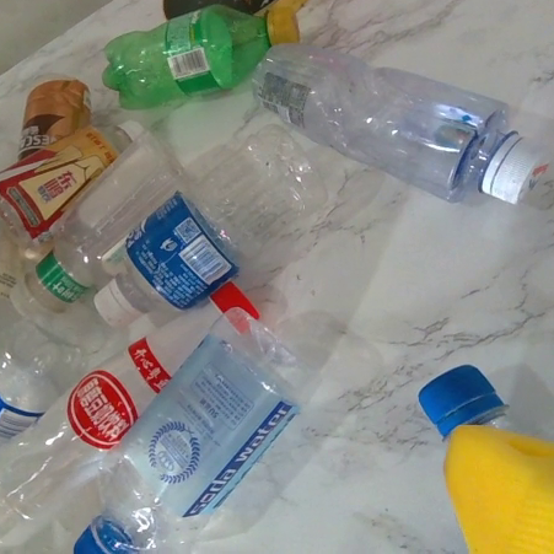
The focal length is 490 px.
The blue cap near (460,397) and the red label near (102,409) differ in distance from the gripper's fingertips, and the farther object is the red label.
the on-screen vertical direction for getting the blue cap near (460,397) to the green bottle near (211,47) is up
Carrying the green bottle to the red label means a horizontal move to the left in the frame.
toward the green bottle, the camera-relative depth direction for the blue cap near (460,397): farther
